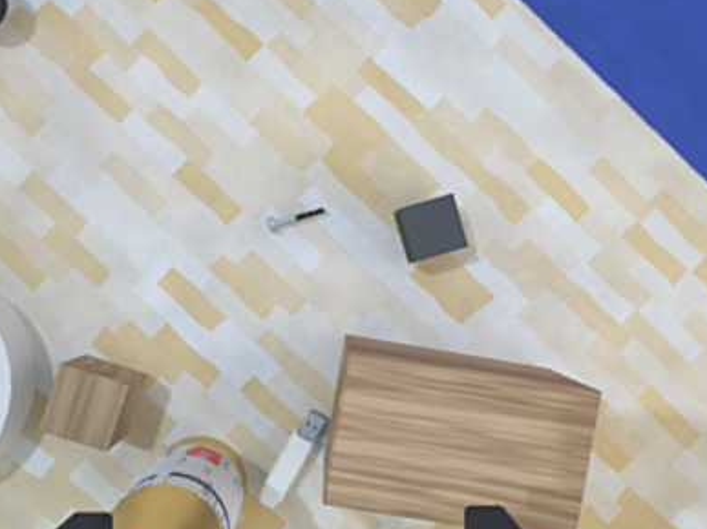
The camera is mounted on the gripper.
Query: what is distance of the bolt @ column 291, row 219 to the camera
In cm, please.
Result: 29.9 centimetres or so.
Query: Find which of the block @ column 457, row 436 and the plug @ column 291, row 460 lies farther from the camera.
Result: The more distant is the plug.
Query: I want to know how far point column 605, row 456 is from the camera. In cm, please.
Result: Approximately 31.0 centimetres.
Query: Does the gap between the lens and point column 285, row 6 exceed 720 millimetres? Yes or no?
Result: No
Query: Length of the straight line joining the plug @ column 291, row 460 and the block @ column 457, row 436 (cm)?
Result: Approximately 8.6 centimetres.
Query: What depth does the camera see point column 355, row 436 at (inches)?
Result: Around 9.6 inches.
